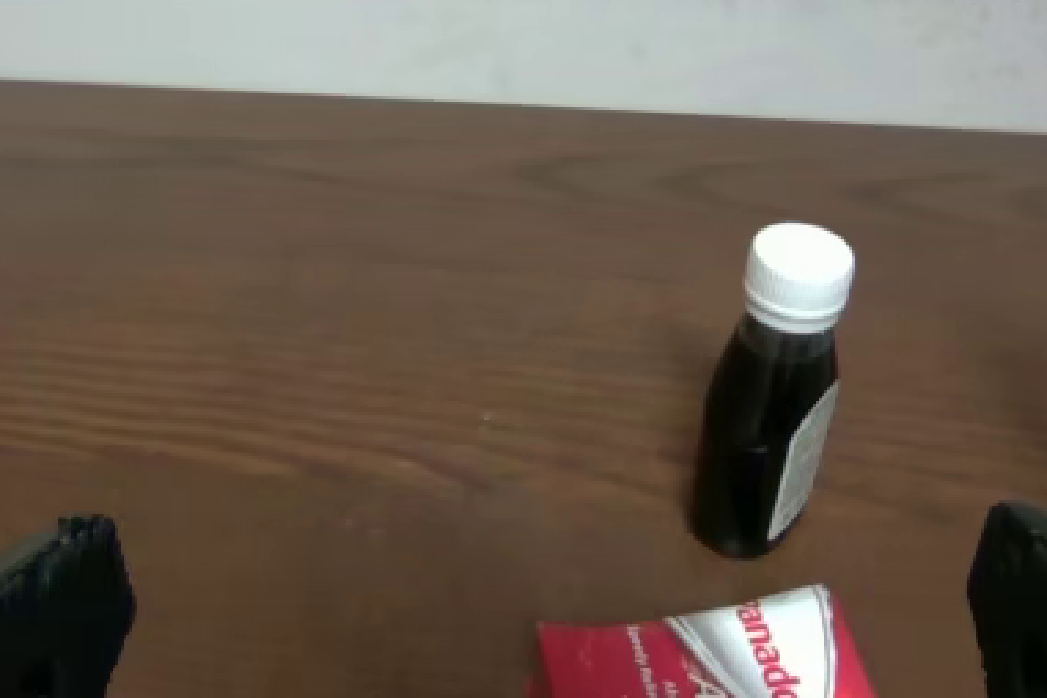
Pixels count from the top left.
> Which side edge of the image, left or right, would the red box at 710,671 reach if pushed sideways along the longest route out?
Left
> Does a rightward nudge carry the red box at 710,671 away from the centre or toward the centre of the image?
Away from the centre
